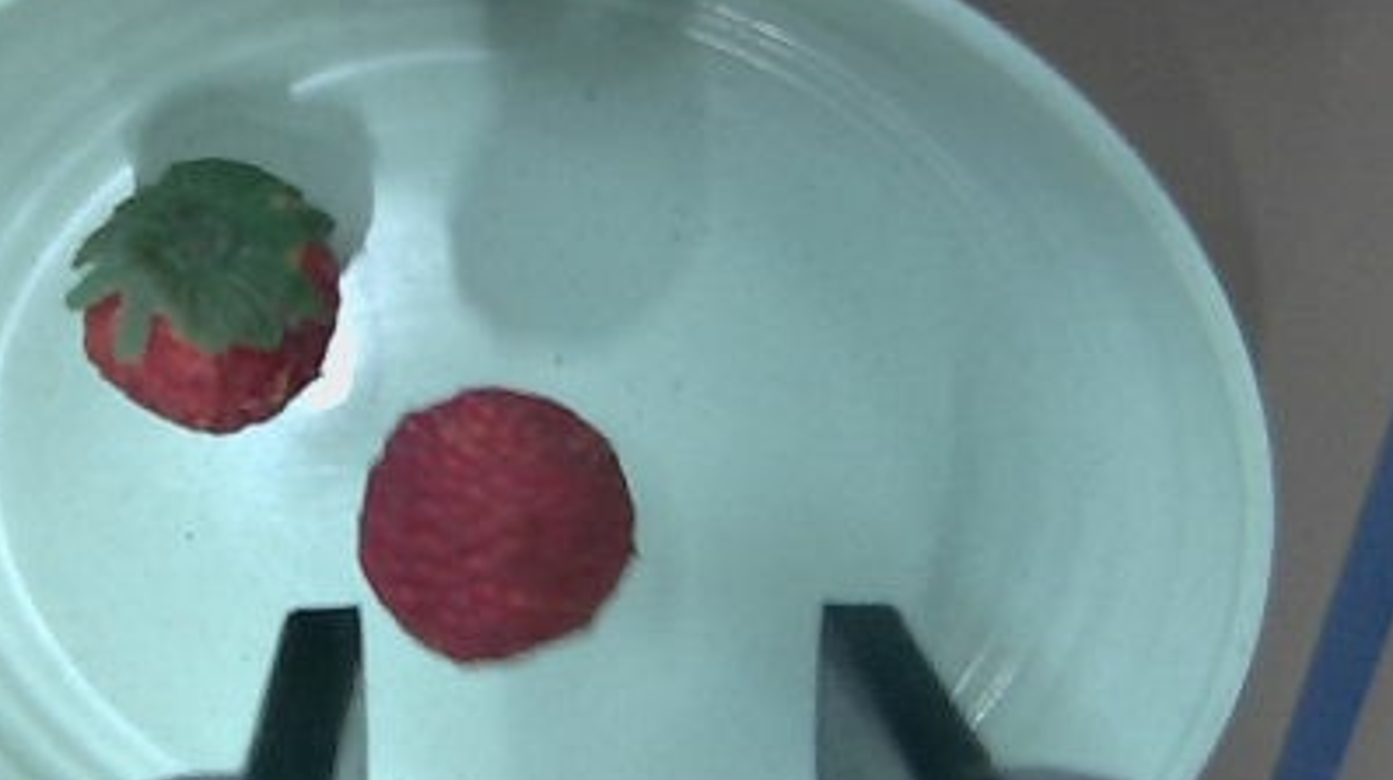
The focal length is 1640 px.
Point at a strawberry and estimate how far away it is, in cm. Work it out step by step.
Position in the image: (495, 522)
Endpoints: (362, 524), (631, 524)
Size in pixels = 631 - 362 = 269 px
True size ≈ 3.3 cm
Distance = focal length · true size / size in pixels = 1640 · 3.3 / 269 = 20.1 cm
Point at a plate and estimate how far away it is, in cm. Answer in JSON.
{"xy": [673, 166], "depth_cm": 19.7}
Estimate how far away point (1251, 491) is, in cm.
19.4
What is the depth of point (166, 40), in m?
0.18
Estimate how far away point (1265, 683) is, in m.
0.24
